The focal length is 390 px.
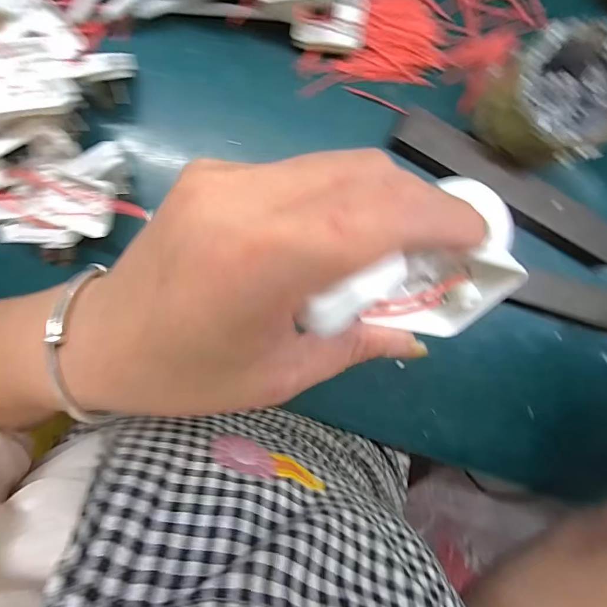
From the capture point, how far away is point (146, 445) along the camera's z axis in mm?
199

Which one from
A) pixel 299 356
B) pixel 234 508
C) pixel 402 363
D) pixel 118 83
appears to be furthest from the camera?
pixel 402 363

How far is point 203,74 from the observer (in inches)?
11.77

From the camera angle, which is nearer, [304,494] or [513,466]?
[304,494]

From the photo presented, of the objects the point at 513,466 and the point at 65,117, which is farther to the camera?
the point at 513,466

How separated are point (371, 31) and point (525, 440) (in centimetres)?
36.3

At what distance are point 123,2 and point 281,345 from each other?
0.297 meters

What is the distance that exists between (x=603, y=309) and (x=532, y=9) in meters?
0.246

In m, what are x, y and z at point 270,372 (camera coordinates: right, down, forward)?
(-0.011, 0.022, 0.123)

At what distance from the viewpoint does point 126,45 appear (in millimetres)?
280

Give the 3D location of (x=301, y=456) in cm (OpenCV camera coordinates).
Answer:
(-0.3, 10.2, 25.9)

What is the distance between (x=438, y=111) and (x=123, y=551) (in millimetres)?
358

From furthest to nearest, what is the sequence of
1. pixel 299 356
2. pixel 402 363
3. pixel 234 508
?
pixel 402 363 → pixel 234 508 → pixel 299 356

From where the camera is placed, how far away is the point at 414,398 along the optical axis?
34.3 cm

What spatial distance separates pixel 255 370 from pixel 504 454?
1.067ft

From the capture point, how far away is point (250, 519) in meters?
0.183

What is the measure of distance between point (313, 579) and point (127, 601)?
8.1cm

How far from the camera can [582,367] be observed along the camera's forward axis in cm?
37.1

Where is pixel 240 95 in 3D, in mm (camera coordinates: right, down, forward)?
(-53, -167, 307)

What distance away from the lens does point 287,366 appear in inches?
4.98

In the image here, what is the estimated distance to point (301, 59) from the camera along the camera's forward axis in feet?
0.986

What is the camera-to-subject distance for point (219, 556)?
16.2cm

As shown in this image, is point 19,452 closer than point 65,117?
Yes
